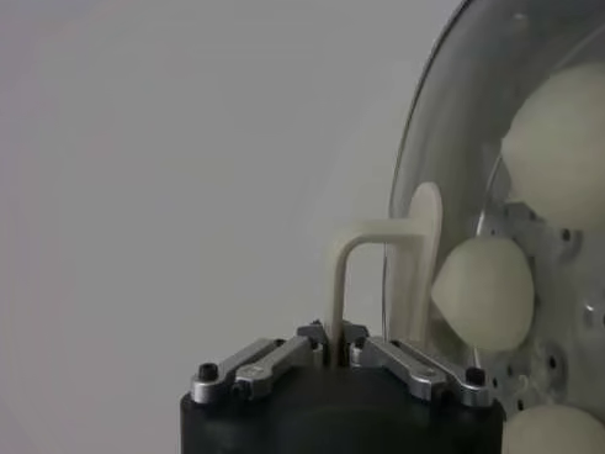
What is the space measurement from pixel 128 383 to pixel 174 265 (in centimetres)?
16.0

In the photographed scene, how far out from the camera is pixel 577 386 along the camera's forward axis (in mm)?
204

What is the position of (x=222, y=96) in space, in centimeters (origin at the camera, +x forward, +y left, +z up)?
(48.0, 9.4, 15.3)

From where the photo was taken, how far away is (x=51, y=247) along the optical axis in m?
0.490

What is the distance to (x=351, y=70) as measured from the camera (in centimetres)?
48.2

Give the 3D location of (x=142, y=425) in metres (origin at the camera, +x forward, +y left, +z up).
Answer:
(0.516, 0.203, -0.251)

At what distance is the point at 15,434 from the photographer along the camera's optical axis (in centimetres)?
51.2

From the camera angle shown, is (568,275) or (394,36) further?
(394,36)

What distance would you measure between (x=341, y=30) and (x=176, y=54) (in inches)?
7.71

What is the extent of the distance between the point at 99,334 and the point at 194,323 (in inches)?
4.58

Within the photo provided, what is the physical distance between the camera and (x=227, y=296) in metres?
0.502

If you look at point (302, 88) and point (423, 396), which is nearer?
point (423, 396)

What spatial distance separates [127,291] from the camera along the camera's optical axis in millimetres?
498

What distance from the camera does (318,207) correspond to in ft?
1.626

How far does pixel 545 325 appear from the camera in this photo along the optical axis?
230 mm

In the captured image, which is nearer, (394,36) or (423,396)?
(423,396)

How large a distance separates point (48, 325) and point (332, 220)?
1.209 ft
